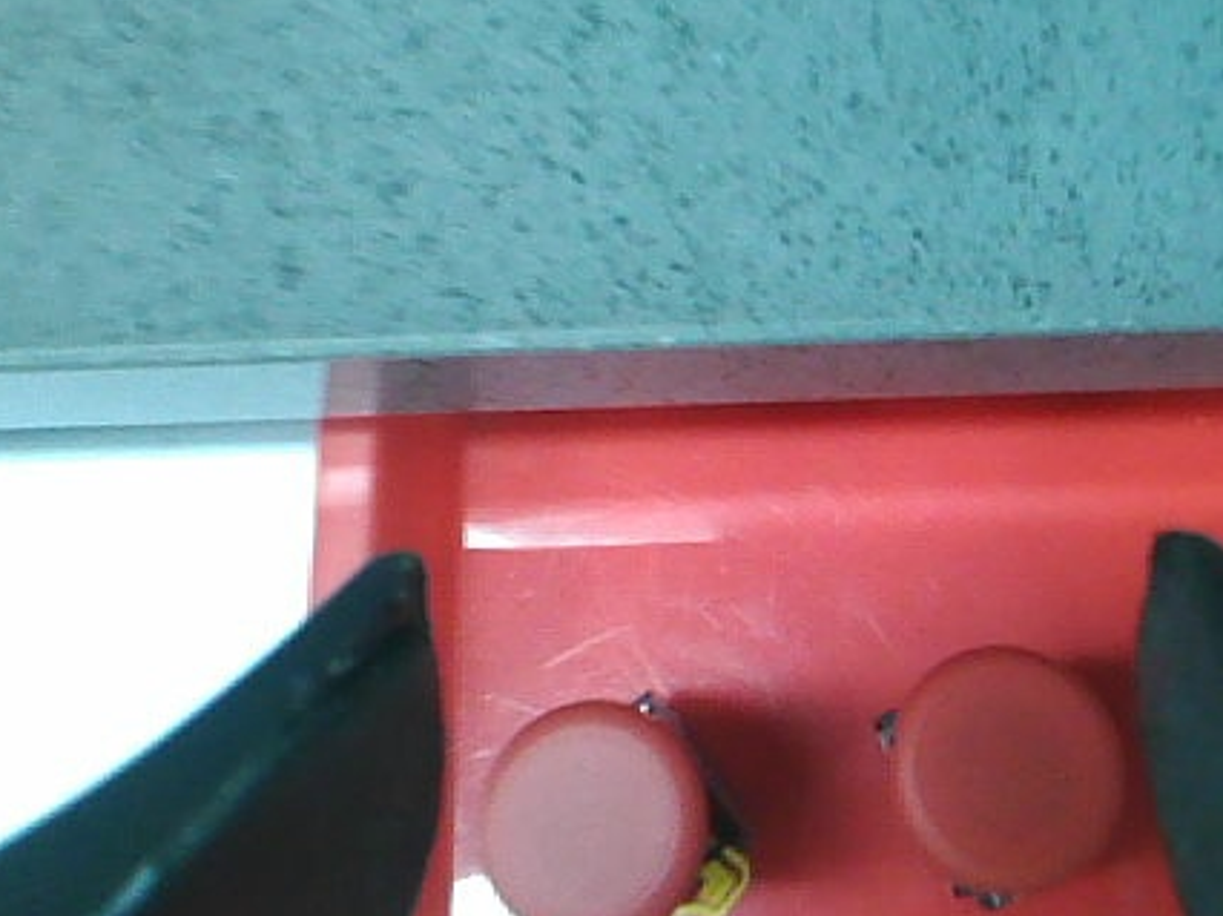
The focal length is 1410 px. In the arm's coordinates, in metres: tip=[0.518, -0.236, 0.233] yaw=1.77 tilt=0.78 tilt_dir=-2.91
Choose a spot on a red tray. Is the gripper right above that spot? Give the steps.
Red tray: pixel (767, 569)
Spot straight below the gripper: (849, 805)
Offset right in the picture ~ -0.017 m
Offset up in the picture ~ 0.049 m
Picture right, in the arm's axes = (cos(yaw), sin(yaw)) = (cos(1.77), sin(1.77)) = (-0.198, 0.980)
Picture up, in the arm's axes = (-sin(yaw), cos(yaw)) = (-0.980, -0.198)
Move = offset right * picture right + offset up * picture up = -0.017 * (-0.198, 0.980) + 0.049 * (-0.980, -0.198) = (-0.045, -0.026) m
New position = tip + move = (0.518, -0.236) + (-0.045, -0.026) = (0.473, -0.262) m
Distance to move = sqrt((-0.045)**2 + (-0.026)**2) = 0.052 m
Lined up (within 0.02 m)? 0.052 >= 0.02, so no
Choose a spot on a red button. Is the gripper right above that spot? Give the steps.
Red button: pixel (595, 799)
Spot straight below the gripper: (849, 805)
Offset right in the picture ~ -0.040 m
Offset up in the picture ~ -0.003 m
Picture right, in the arm's axes = (cos(yaw), sin(yaw)) = (cos(1.77), sin(1.77)) = (-0.198, 0.980)
Picture up, in the arm's axes = (-sin(yaw), cos(yaw)) = (-0.980, -0.198)
Move = offset right * picture right + offset up * picture up = -0.040 * (-0.198, 0.980) + (-0.003) * (-0.980, -0.198) = (0.011, -0.039) m
New position = tip + move = (0.518, -0.236) + (0.011, -0.039) = (0.529, -0.275) m
Distance to move = sqrt(0.011**2 + (-0.039)**2) = 0.041 m
Lined up (within 0.02 m)? 0.041 >= 0.02, so no
